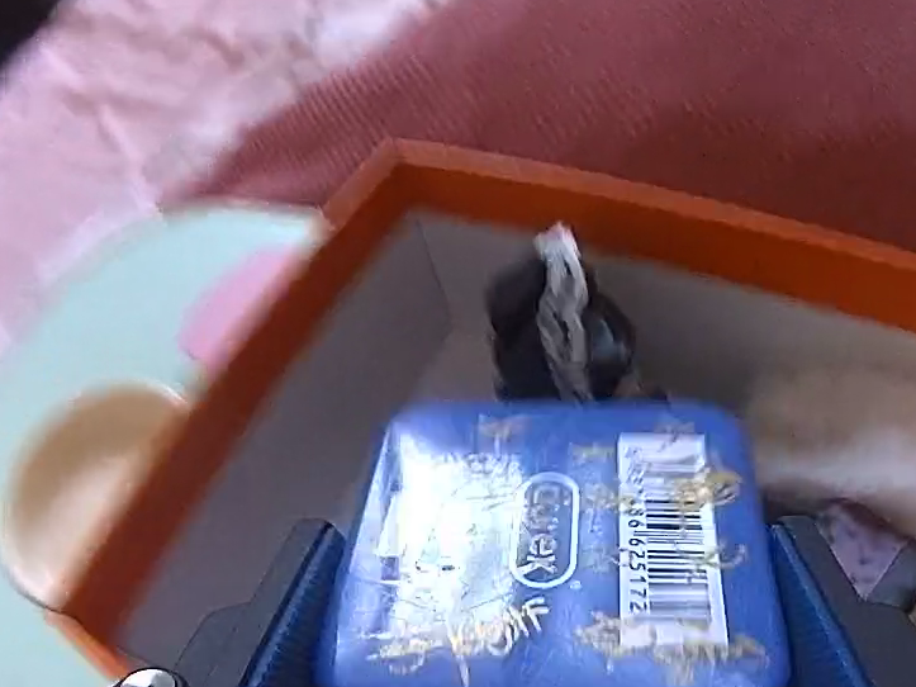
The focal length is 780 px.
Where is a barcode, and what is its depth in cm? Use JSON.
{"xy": [668, 553], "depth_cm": 10.1}
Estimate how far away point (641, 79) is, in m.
0.226
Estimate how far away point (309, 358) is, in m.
0.168
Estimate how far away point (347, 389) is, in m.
0.180
